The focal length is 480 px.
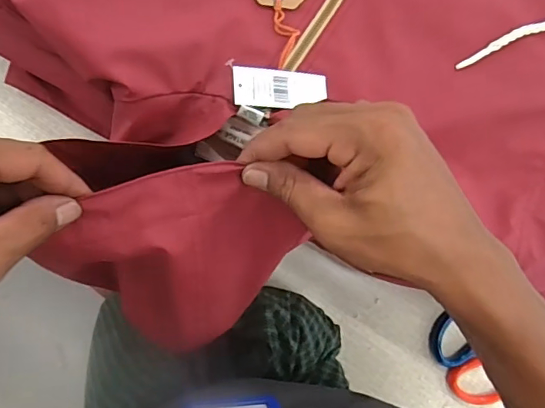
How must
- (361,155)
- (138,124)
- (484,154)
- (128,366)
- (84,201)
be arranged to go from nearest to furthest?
(361,155) → (84,201) → (138,124) → (484,154) → (128,366)

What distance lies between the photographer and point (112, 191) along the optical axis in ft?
0.851

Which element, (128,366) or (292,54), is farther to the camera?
(128,366)

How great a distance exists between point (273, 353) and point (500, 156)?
25.2cm

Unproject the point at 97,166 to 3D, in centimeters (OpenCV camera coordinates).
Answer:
(-13.4, -2.9, 35.8)

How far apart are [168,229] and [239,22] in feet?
0.704

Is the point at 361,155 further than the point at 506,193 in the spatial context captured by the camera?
No

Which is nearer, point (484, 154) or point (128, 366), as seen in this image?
point (484, 154)

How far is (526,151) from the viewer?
42.3 cm

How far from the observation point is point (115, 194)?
0.260m

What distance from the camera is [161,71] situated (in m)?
0.374

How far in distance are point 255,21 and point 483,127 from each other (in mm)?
214

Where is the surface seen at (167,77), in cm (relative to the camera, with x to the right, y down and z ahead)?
(-8.4, -10.1, 37.7)

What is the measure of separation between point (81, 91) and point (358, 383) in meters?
0.400

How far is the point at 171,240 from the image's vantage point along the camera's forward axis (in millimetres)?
266

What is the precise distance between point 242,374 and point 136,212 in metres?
0.210

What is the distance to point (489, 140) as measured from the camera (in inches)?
16.74

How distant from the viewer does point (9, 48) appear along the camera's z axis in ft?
1.366

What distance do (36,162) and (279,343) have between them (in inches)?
9.93

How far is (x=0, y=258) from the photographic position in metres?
0.208

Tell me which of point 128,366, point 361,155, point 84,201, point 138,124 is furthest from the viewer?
point 128,366

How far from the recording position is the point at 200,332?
329 mm

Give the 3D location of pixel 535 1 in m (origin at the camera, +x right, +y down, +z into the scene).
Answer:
(0.221, -0.172, 0.425)
